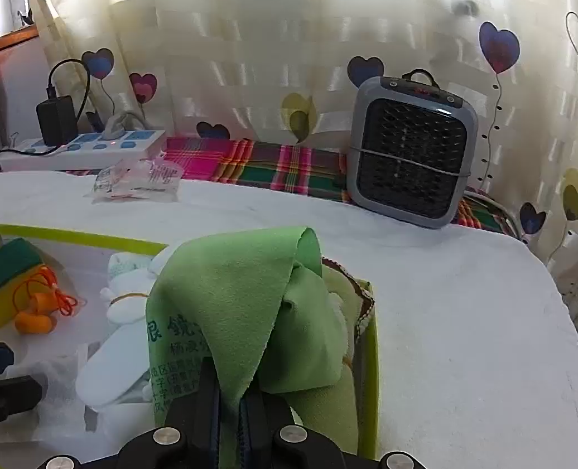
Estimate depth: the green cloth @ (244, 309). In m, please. 0.097 metres
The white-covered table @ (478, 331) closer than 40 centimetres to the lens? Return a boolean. true
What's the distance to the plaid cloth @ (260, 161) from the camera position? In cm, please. 41.6 centimetres
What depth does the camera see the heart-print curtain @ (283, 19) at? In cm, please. 35.9 centimetres
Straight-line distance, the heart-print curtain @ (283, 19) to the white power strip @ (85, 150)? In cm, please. 29.6 centimetres
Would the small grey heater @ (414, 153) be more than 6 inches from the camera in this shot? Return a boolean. true
